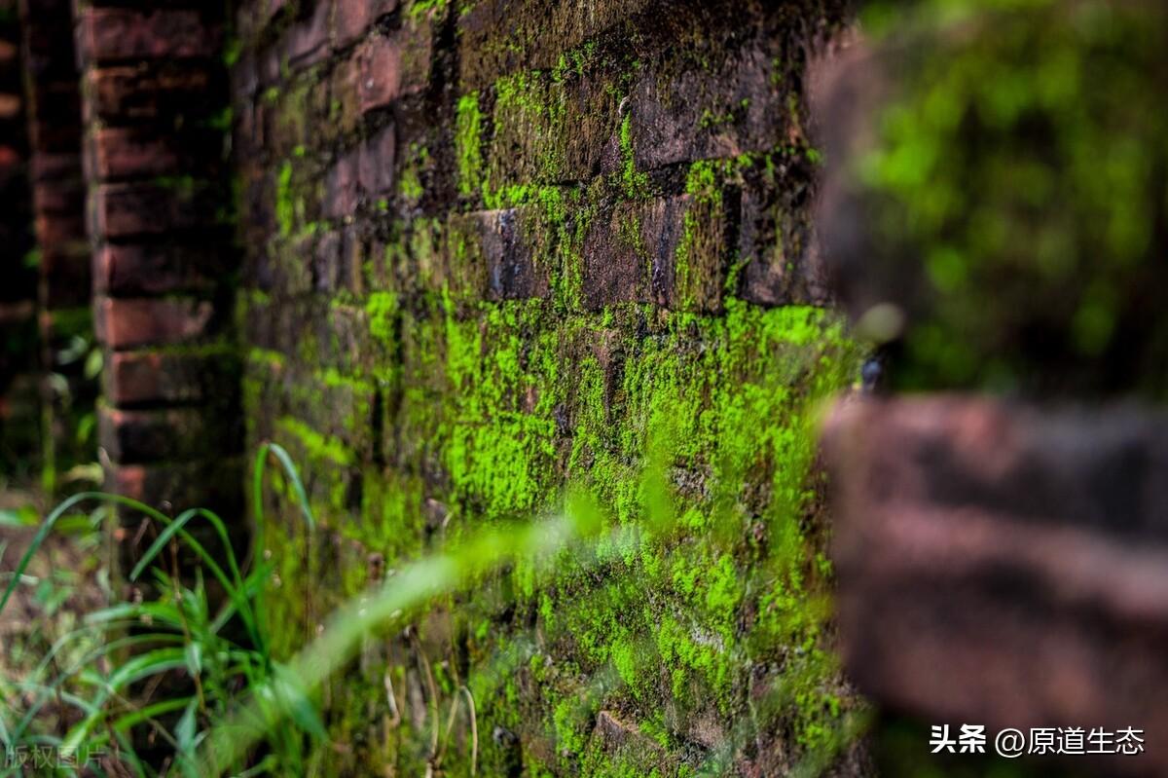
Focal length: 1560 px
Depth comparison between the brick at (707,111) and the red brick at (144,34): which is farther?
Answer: red brick
